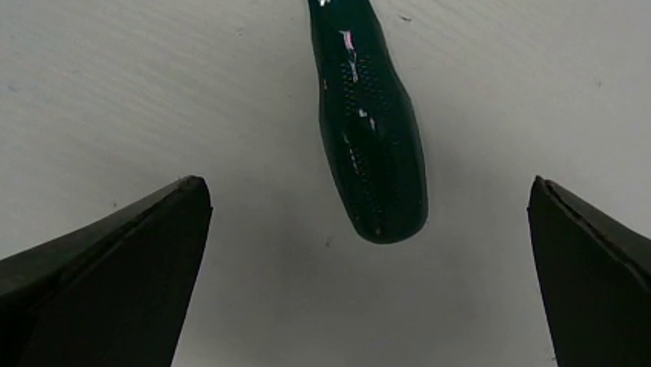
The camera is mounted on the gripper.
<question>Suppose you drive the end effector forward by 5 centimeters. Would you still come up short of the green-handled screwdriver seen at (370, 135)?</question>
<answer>Nope</answer>
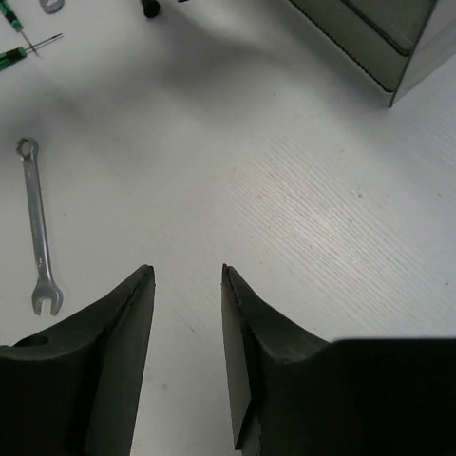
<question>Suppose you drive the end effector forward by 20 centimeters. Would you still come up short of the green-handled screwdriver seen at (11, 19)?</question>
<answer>Yep</answer>
